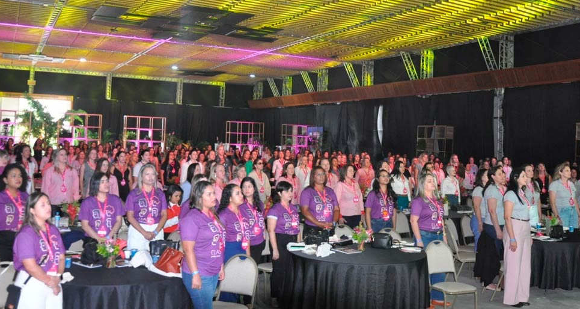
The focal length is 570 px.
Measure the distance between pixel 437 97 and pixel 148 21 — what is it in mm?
8210

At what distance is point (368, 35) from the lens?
1428cm

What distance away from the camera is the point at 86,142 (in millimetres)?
22937

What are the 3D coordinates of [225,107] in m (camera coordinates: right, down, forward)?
(-2.99, -2.15, 26.18)

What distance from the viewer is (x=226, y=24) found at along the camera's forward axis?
12896 mm

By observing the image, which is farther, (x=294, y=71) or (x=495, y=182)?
(x=294, y=71)

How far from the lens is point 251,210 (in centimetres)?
611

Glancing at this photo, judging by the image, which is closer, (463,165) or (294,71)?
(463,165)

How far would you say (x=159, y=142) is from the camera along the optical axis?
24695 mm

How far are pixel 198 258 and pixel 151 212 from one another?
5.53ft

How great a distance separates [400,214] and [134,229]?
15.3ft

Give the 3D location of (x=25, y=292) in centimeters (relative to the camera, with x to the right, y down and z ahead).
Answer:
(-183, 96, 397)

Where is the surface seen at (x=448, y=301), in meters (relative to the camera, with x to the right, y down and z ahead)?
(1.94, 1.80, 6.94)

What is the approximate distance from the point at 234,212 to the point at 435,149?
11.5m

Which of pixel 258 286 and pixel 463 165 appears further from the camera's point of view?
pixel 463 165

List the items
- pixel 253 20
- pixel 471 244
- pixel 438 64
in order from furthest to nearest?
1. pixel 438 64
2. pixel 253 20
3. pixel 471 244

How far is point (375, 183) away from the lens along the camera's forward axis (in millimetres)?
7547

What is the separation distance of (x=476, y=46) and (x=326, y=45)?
402cm

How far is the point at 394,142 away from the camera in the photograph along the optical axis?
58.3 feet

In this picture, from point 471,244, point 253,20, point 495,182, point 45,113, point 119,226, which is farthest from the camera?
point 45,113

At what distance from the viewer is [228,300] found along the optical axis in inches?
225

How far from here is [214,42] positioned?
15374mm

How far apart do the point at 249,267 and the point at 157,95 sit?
70.0 ft
